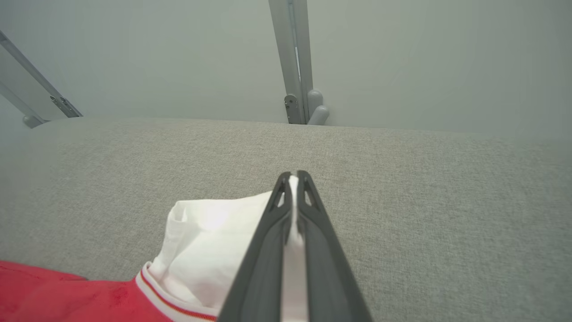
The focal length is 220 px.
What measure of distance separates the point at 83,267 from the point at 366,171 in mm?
273

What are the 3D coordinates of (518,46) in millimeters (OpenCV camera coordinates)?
(365, -179, 320)

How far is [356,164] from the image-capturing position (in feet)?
0.720

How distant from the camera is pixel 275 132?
0.277 meters

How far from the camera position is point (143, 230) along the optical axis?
0.664ft

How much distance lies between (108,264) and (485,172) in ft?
1.136

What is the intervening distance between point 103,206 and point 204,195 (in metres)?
0.116

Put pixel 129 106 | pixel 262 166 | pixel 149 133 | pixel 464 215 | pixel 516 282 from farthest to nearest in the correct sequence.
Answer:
1. pixel 129 106
2. pixel 149 133
3. pixel 262 166
4. pixel 464 215
5. pixel 516 282

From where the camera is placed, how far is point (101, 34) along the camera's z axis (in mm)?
498

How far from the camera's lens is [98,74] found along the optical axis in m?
0.605

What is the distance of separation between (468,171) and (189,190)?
27.0 cm

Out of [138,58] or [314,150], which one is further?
[138,58]

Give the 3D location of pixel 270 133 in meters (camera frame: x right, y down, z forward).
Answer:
(-0.018, -0.033, 0.275)

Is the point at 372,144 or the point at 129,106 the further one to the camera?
the point at 129,106

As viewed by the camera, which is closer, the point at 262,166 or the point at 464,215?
the point at 464,215

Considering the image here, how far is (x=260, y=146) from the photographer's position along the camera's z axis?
25.9 centimetres

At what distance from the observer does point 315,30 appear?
397 mm

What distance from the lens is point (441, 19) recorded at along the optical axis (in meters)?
0.331

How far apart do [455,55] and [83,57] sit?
2.840 ft

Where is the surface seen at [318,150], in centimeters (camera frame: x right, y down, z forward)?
(3.8, -1.2, 24.3)

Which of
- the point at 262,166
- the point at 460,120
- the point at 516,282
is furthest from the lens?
the point at 460,120

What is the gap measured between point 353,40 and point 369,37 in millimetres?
28

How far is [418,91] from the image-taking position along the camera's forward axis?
432 mm
